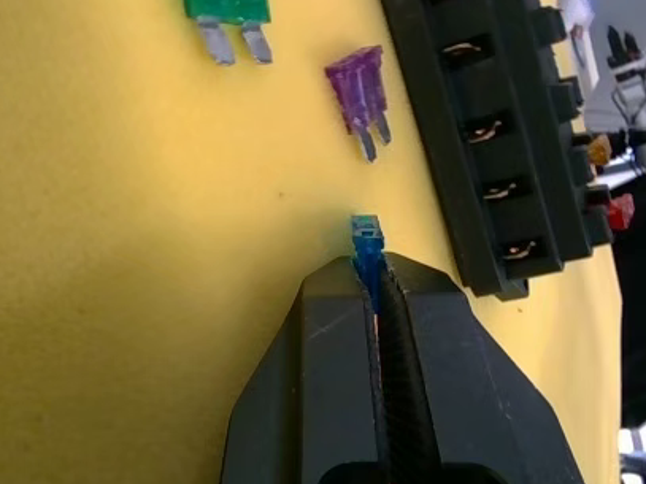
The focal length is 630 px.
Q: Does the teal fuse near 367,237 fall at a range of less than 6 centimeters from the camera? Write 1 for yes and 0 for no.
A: 0
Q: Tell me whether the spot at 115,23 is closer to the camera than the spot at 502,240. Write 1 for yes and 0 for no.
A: 1
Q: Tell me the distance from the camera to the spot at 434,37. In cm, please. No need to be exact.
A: Around 15 centimeters.
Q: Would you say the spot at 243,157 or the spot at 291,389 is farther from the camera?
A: The more distant is the spot at 243,157.
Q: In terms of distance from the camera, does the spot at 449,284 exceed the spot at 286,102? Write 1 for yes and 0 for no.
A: 0
